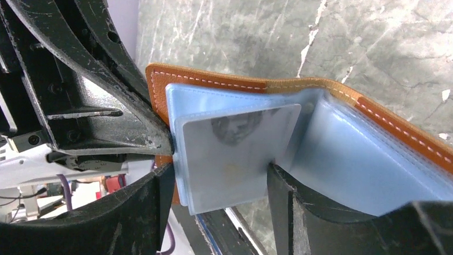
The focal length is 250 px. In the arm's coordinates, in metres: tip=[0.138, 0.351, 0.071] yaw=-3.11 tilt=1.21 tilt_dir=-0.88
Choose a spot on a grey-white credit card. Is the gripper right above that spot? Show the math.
Grey-white credit card: pixel (236, 157)
Going straight down, the gripper lands at: (295, 162)
Gap right in the picture ≈ 0.021 m (measured in the arm's xy plane; from this camera angle, the point appears left of the landing spot)
Gap up in the picture ≈ 0.009 m
Picture right, in the arm's axes = (cos(yaw), sin(yaw)) = (cos(-3.11), sin(-3.11)) = (-1.000, -0.032)
Picture up, in the arm's axes = (-sin(yaw), cos(yaw)) = (0.032, -1.000)
Move = gap right · picture right + gap up · picture up = 0.021 · (-1.000, -0.032) + 0.009 · (0.032, -1.000) = (-0.021, -0.010) m
New position = tip + move = (0.138, 0.351) + (-0.021, -0.010) = (0.117, 0.341) m
Length of the move = √((-0.021)² + (-0.010)²) = 0.023 m
Lined up (within 0.02 m)? 0.023 ≥ 0.02, so no
